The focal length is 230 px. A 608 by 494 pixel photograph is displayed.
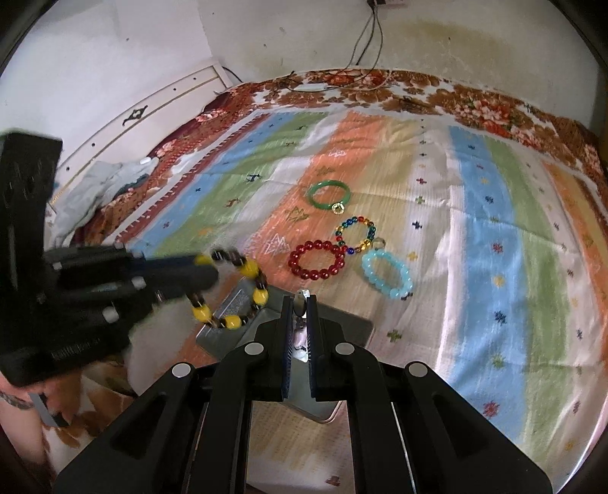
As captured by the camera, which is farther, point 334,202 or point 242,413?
point 334,202

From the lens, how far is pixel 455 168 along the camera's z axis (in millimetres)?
390

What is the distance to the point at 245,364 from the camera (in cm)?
7.0

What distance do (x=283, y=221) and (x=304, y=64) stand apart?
39.64 inches

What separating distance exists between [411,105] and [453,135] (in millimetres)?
234

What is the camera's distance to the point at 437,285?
0.848 ft

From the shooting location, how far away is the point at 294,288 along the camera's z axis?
0.300 meters

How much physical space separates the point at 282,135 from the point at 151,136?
0.667 meters

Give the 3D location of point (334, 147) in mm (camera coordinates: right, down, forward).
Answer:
(74, -238, 510)

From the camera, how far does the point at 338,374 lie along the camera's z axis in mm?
71

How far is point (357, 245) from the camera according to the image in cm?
32.4

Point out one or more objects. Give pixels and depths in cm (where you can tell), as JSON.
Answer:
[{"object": "bedspread", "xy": [494, 228], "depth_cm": 28.8}, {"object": "red bracelet", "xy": [317, 260]}, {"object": "multicoloured bracelet", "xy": [356, 235]}, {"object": "jade bangle", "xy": [329, 195]}, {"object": "pale bead bracelet", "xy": [300, 334]}, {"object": "tin", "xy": [353, 323], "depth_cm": 18.5}]

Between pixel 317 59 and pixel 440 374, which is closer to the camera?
pixel 440 374

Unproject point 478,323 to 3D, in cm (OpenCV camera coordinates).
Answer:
(21.2, 9.0, 21.3)

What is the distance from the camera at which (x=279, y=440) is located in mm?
174

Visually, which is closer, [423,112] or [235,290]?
[235,290]

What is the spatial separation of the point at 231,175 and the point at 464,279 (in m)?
0.508

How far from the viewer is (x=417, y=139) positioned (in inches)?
19.19
